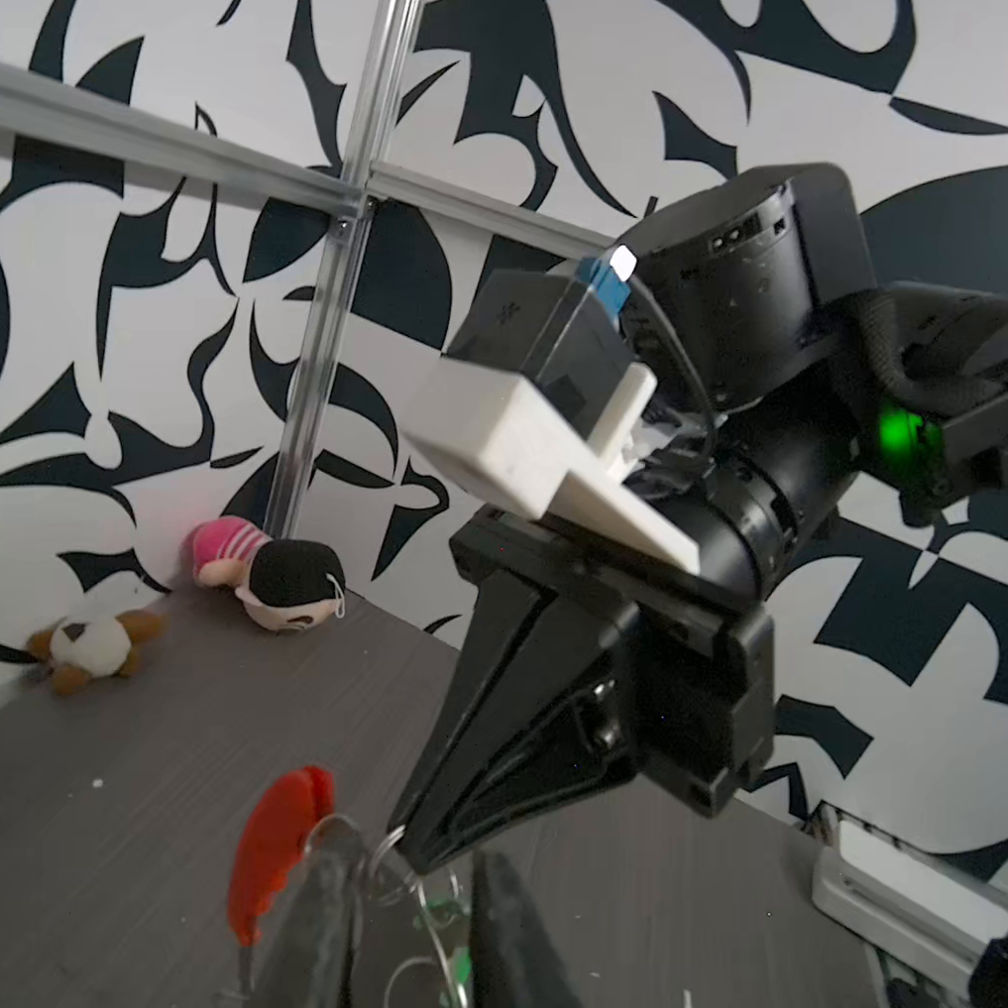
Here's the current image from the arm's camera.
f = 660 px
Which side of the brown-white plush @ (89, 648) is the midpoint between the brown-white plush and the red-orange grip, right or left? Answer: Right.
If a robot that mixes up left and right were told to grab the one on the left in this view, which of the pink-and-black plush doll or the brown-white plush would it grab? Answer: The pink-and-black plush doll.
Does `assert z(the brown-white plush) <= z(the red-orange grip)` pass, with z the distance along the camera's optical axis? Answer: No.
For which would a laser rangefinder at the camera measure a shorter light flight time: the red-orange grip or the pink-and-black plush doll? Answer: The red-orange grip.
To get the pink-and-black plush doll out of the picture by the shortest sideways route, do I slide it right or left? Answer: Left.
